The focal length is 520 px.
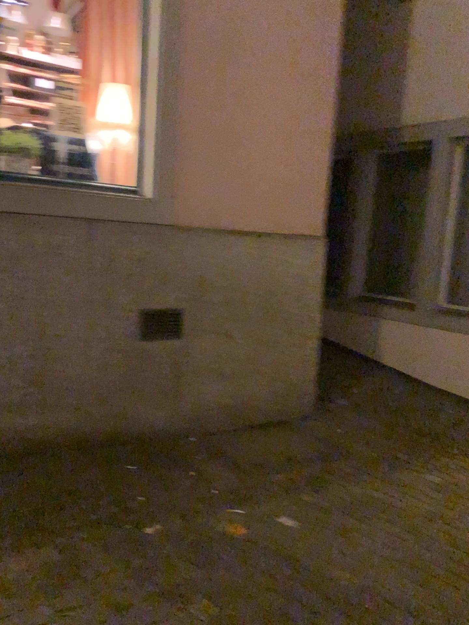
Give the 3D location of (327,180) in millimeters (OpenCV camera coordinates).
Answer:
(690, -919, 3824)

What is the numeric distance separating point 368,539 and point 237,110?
2620mm

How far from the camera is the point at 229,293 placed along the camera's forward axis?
3494mm

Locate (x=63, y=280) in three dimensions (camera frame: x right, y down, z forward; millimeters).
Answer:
(-953, -139, 2914)

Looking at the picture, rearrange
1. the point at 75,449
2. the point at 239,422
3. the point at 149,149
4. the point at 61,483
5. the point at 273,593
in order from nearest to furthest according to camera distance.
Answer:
the point at 273,593 < the point at 61,483 < the point at 75,449 < the point at 149,149 < the point at 239,422

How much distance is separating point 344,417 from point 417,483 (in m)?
0.99

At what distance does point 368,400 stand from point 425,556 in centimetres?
217

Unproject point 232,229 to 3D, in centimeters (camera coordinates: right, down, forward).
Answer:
(-1, -51, 346)

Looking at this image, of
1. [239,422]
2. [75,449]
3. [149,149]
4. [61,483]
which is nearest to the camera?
[61,483]

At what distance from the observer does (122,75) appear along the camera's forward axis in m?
3.34

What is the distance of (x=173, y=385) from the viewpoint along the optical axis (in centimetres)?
336

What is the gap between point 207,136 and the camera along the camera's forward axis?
3295 millimetres

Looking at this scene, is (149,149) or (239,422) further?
(239,422)

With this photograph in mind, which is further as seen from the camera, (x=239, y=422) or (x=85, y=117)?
(x=239, y=422)

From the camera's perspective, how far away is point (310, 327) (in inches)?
153

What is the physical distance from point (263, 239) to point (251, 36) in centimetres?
130

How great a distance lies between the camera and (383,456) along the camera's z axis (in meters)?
3.51

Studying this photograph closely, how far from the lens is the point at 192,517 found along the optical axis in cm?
248

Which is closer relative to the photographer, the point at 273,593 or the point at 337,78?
the point at 273,593

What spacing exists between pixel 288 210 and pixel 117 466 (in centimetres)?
204

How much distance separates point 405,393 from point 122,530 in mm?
3258

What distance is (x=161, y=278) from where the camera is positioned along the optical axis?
3.23 meters

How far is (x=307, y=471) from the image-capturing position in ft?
10.4
